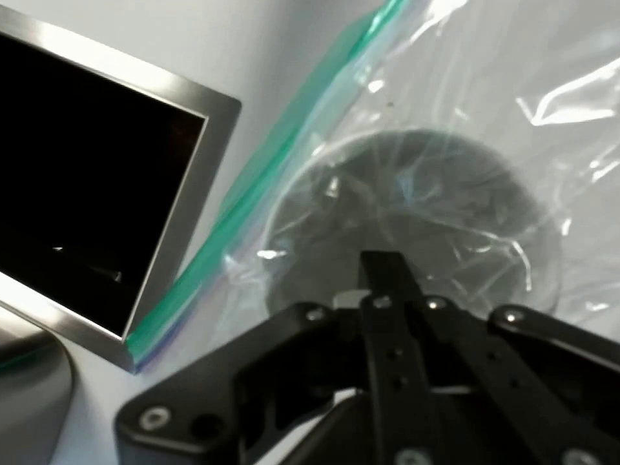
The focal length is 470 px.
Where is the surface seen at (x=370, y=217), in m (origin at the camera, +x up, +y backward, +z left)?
(0.006, -0.184, -0.023)

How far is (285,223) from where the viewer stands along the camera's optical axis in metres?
0.18

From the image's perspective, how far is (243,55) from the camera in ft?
0.91

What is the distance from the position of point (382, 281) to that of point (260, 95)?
17.2cm

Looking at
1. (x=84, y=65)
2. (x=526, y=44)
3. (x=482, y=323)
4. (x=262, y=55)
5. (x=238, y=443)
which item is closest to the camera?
(x=238, y=443)

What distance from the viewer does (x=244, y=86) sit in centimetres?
28.0

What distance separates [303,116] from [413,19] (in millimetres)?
78

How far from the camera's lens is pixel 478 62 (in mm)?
252

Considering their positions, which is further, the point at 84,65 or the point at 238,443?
the point at 84,65

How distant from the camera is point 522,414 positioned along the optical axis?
8.1 centimetres

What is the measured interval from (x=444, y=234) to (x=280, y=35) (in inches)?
6.33

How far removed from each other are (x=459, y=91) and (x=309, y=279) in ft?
0.47

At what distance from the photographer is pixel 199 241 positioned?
292 mm

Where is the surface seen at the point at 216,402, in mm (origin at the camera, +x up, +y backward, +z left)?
(-32, -90, 18)

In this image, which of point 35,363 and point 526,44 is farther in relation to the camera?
point 35,363

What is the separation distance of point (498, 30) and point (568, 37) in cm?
3.3

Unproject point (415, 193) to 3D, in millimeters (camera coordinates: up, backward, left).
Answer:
(15, -182, -40)

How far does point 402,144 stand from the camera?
0.588 ft

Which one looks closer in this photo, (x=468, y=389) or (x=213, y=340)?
(x=468, y=389)

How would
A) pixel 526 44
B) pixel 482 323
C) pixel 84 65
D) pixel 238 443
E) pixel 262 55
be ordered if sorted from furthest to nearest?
1. pixel 84 65
2. pixel 262 55
3. pixel 526 44
4. pixel 482 323
5. pixel 238 443

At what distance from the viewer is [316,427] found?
0.09 meters

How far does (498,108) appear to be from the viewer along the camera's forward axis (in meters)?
0.25

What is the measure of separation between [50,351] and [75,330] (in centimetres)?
1.9
